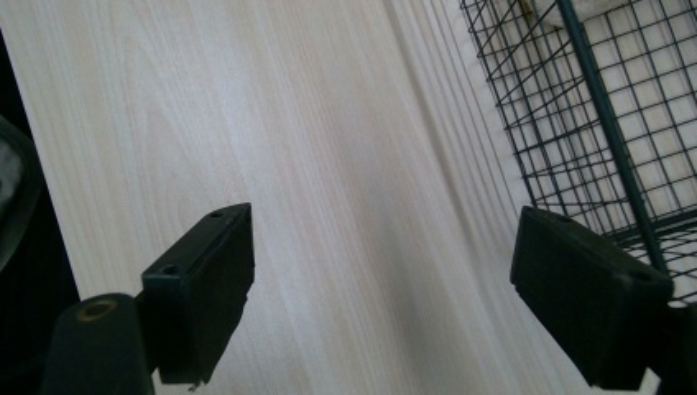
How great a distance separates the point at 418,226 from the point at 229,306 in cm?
12.0

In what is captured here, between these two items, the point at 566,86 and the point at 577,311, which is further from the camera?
the point at 566,86

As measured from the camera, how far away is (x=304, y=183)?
0.616 feet

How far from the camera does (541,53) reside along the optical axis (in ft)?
0.597

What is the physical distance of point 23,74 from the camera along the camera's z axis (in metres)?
0.199

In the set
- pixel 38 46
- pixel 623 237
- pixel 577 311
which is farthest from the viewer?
pixel 38 46

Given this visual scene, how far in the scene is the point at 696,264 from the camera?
0.571ft

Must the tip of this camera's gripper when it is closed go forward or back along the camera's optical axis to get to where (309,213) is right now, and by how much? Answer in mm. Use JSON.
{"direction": "forward", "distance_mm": 75}

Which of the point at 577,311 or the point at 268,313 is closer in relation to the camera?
the point at 577,311

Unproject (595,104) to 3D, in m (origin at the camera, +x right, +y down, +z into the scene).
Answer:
(0.072, -0.027, 0.104)

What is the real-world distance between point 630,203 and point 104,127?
0.783 feet

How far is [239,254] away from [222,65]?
0.140 meters

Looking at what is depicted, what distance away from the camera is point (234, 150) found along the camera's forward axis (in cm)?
19.0

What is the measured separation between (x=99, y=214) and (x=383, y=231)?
155 mm

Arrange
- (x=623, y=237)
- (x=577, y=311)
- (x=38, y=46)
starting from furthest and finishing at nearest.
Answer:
1. (x=38, y=46)
2. (x=623, y=237)
3. (x=577, y=311)

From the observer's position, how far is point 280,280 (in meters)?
0.187

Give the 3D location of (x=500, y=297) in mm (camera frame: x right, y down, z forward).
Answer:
(77, 51, 180)

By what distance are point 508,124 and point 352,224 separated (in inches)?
3.75

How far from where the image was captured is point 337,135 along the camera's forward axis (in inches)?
7.39

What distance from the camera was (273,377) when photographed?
0.607ft

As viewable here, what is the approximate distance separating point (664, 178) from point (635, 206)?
10.7 centimetres

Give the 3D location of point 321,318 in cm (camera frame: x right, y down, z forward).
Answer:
(-1.4, 6.3, 18.5)

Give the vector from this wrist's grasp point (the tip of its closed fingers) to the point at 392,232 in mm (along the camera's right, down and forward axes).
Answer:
(14, 12, 72)

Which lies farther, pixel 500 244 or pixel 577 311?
pixel 500 244

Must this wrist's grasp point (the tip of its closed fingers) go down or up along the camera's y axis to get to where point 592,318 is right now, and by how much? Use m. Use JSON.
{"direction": "down", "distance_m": 0.017}

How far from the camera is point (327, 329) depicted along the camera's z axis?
0.184 m

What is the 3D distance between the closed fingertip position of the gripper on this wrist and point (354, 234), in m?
0.074
